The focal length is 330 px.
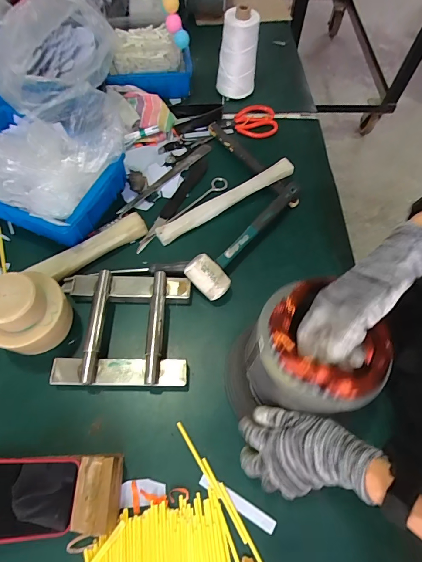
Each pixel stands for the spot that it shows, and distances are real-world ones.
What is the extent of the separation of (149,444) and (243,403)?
0.148m

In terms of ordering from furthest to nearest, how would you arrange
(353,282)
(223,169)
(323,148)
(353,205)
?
(353,205) > (323,148) > (223,169) > (353,282)

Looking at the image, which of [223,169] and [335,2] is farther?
[335,2]

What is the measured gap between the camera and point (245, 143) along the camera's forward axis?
723 millimetres

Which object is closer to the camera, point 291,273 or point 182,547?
point 182,547

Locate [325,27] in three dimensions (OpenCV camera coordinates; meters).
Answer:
(0.673, -1.492, 1.966)

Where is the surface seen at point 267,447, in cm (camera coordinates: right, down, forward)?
(6.8, 19.8, 39.8)

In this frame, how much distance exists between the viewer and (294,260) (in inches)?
23.63

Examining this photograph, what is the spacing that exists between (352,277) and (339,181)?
57.39 inches

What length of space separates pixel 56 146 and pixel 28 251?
0.194m

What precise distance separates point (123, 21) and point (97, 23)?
0.164 m

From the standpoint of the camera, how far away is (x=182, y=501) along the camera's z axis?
0.440 m

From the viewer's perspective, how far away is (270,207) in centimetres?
61.1

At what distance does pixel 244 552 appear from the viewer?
1.374 feet

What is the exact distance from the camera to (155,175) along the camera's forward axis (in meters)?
0.684

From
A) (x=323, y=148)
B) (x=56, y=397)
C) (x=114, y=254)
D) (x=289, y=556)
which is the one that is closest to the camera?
(x=289, y=556)

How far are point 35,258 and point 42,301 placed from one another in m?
0.168

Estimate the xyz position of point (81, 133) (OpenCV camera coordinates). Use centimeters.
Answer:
(-22.8, -26.0, 58.7)

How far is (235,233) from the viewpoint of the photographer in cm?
63.9

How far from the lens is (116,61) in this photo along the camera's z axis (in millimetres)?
673

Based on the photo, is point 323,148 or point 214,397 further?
point 323,148

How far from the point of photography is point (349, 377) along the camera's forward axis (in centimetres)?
34.2

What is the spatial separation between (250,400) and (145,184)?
1.436ft
